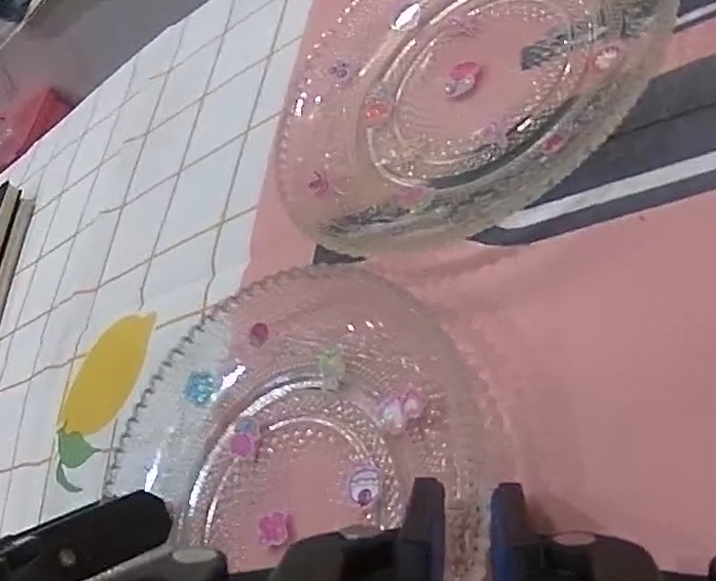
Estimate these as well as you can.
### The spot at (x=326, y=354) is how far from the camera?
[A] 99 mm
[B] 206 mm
B

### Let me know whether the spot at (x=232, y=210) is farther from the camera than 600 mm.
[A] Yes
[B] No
B

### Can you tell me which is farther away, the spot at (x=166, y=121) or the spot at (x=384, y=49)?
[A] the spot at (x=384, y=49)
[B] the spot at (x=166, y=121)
B

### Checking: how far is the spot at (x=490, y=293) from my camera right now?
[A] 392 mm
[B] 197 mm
B

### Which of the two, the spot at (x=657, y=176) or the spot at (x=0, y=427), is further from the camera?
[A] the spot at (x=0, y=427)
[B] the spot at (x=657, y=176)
A

